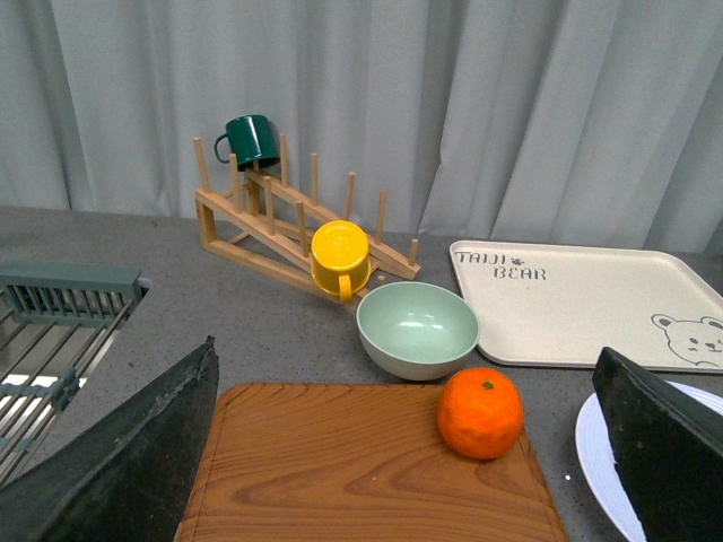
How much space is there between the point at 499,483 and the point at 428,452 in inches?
2.60

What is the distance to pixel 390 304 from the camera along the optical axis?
54.9cm

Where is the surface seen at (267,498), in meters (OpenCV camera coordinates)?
(-0.076, 0.180, 0.366)

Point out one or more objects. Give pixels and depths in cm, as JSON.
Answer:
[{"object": "dish rack", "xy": [55, 329], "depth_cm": 61.0}]

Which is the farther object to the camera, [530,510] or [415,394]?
[415,394]

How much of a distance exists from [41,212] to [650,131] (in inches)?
39.62

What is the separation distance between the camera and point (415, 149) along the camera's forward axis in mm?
703

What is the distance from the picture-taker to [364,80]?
65.5cm

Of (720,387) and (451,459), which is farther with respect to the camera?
(720,387)

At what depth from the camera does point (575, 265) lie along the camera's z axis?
2.400ft

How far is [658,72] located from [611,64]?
0.07m

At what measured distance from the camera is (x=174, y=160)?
2.426 feet

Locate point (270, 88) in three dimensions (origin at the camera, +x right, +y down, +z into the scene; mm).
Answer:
(-134, -282, 668)

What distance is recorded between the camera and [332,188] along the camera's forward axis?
2.444ft

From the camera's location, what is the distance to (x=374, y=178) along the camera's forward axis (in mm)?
730

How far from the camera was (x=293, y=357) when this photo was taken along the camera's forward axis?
520 mm

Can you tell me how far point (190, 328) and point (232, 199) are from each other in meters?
0.25

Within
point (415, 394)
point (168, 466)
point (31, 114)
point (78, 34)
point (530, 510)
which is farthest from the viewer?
point (31, 114)
